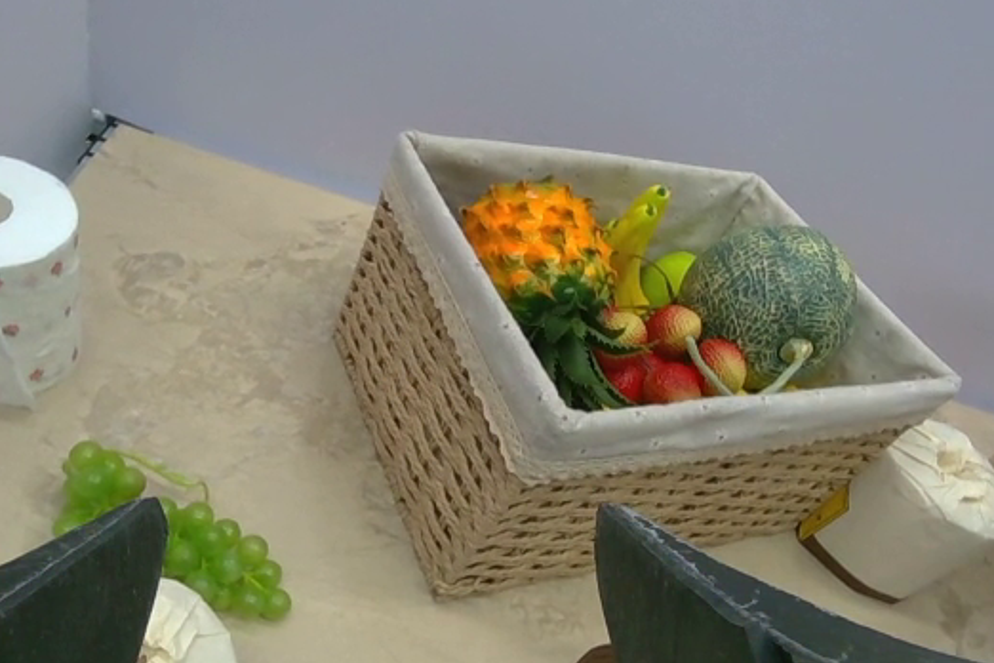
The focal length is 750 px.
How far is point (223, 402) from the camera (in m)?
0.528
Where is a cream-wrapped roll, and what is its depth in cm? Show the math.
Position in the image: (932, 502)
Edges: (868, 466), (959, 566)
Size in pixels = √((959 − 868)² + (566 − 466)²) = 135 px
Physical size ≈ 9.7 cm
Distance from the camera = focal length × physical size ÷ size in pixels = 750 × 9.7 ÷ 135 = 53.9 cm
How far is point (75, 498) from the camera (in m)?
0.408
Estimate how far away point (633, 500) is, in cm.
46.2
